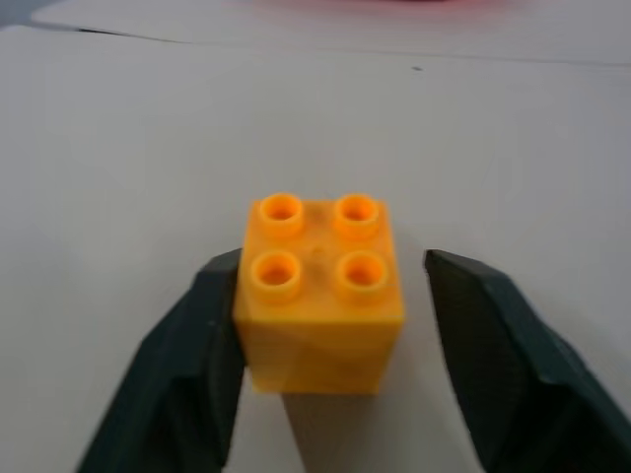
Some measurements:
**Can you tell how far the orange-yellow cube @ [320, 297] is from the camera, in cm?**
7.1 centimetres.

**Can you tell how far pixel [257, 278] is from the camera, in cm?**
7.6 centimetres.

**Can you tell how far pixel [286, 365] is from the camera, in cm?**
8.0 centimetres.

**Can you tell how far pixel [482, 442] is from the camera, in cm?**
7.2 centimetres.

